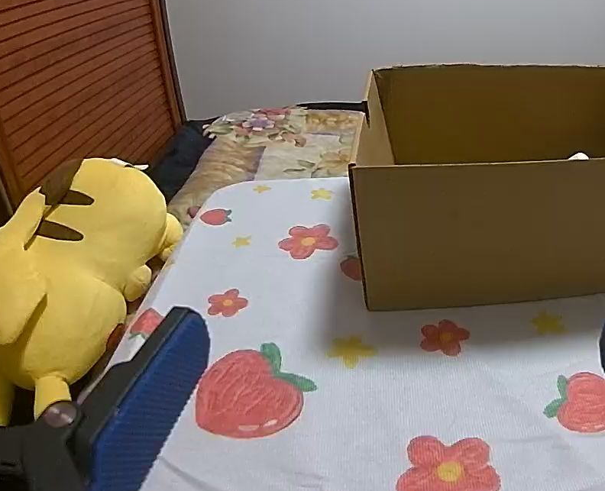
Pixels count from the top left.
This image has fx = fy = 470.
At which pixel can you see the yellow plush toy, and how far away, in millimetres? (58, 273), 611 mm
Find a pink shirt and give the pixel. I'd need a view that shows the pink shirt, and this one doesn't.
